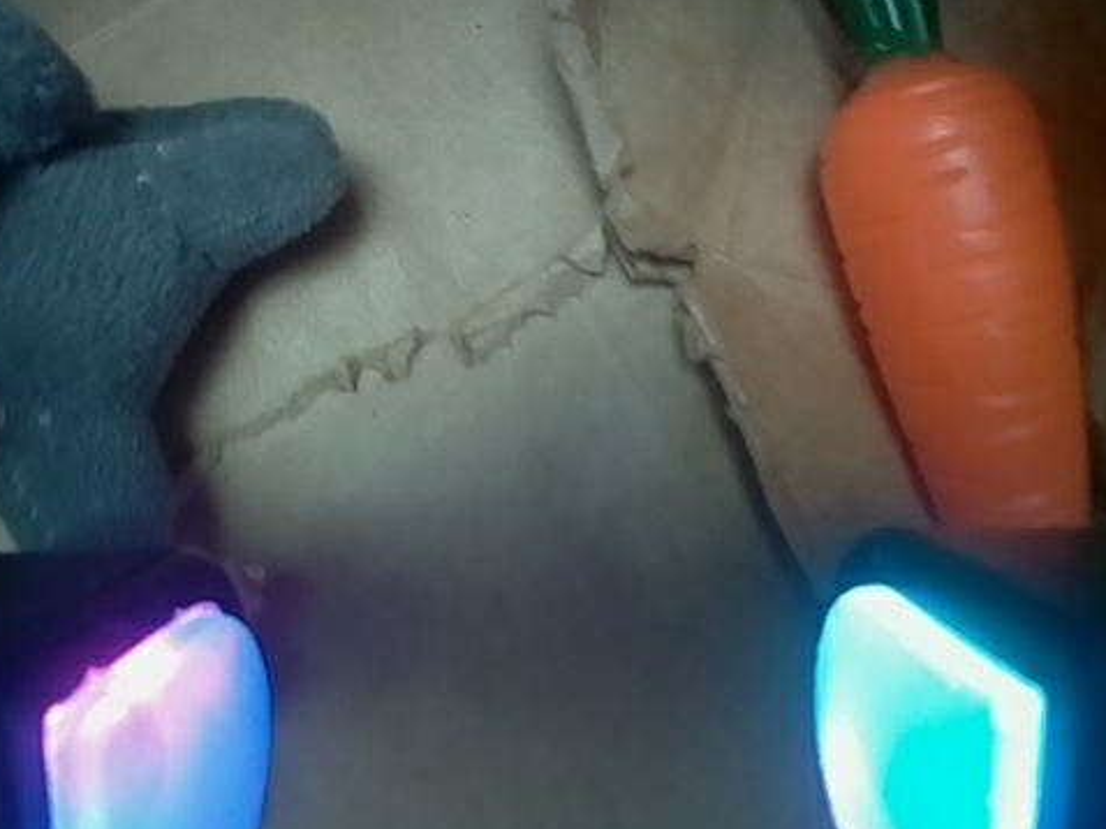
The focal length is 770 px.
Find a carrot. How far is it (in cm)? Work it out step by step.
Position in the image: (935, 172)
Edge pixels: (830, 214), (1046, 163)
Apparent size = √((1046 − 830)² + (214 − 163)²) = 222 px
Physical size ≈ 2.8 cm
Depth = focal length × physical size ÷ apparent size = 770 × 2.8 ÷ 222 = 9.7 cm
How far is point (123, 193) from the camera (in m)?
0.081
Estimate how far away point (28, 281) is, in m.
0.076
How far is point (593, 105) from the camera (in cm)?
10.5
